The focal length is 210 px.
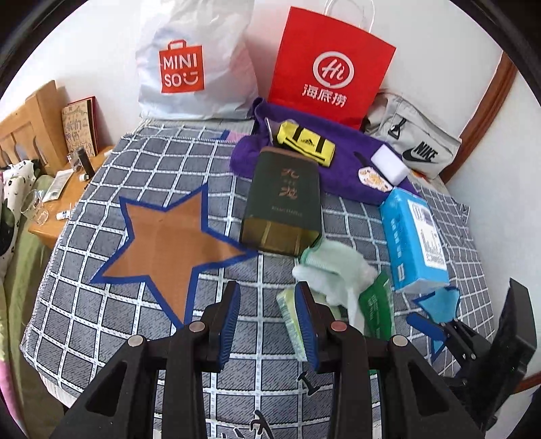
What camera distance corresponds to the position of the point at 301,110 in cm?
39.6

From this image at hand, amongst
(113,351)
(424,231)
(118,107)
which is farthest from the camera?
(118,107)

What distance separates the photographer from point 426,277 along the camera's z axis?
205mm

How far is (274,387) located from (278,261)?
141 millimetres

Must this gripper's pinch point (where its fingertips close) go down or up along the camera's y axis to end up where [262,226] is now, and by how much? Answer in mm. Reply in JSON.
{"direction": "up", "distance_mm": 43}

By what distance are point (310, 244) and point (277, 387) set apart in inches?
6.12

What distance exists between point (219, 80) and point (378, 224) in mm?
359

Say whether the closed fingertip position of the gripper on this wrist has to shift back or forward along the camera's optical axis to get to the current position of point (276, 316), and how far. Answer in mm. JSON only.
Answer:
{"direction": "forward", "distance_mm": 73}

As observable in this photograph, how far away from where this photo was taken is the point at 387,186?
355 millimetres

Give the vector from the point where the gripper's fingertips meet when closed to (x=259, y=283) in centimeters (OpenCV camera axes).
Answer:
(-0.8, 1.9, 9.2)

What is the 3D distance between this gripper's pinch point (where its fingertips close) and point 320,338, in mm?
61

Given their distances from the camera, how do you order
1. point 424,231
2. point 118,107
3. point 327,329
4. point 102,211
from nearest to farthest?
point 327,329 → point 102,211 → point 424,231 → point 118,107

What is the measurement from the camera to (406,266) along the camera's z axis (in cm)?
23.2

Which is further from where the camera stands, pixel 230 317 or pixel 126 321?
pixel 126 321

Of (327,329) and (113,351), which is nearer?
(327,329)

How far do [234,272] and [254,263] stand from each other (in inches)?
0.98

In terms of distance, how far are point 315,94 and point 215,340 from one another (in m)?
0.458

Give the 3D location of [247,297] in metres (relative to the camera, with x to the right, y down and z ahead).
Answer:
(-0.021, 0.066, 0.209)

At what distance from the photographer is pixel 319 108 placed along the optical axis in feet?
1.266

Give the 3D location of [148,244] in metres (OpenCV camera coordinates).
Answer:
(-0.137, 0.012, 0.213)

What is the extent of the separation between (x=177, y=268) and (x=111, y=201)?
146 mm

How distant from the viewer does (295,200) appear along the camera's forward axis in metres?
0.210

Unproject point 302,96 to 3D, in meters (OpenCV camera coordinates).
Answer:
(0.076, -0.293, 0.366)

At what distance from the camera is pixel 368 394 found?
0.140ft

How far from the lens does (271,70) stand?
0.387 meters

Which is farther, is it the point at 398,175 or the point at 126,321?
the point at 398,175

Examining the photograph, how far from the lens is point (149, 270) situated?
0.199m
